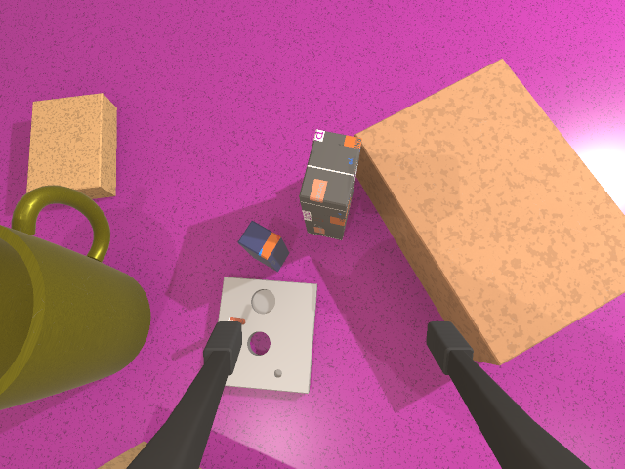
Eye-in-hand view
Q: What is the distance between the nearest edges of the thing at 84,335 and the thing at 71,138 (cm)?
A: 3.0
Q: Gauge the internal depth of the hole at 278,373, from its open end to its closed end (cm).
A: 0.4
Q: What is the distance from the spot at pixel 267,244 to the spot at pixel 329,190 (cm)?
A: 5.2
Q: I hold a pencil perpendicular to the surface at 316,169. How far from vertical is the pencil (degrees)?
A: 0
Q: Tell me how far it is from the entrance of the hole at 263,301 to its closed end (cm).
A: 0.5
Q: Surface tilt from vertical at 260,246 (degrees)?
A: 89
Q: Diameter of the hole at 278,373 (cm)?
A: 0.5
